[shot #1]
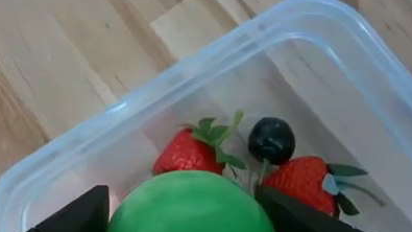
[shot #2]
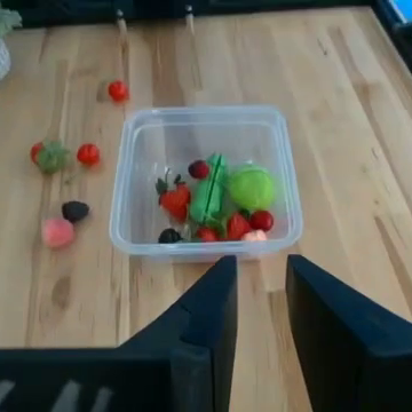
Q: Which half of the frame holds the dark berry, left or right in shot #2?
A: Left.
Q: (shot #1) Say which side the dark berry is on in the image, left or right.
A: Right.
